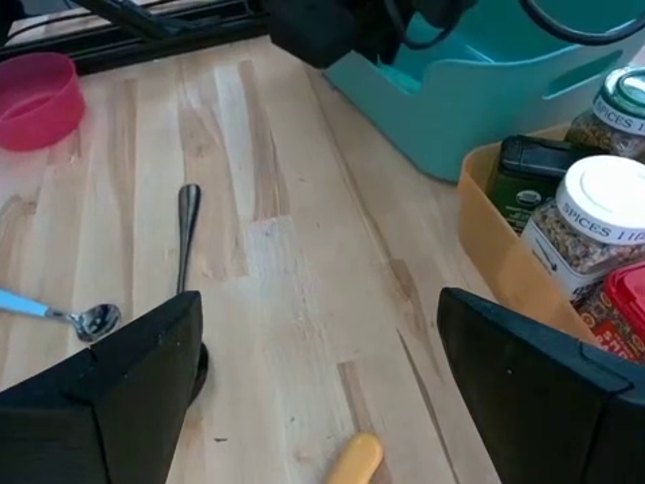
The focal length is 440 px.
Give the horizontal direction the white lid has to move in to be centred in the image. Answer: left
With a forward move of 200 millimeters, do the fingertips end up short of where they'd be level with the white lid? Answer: no
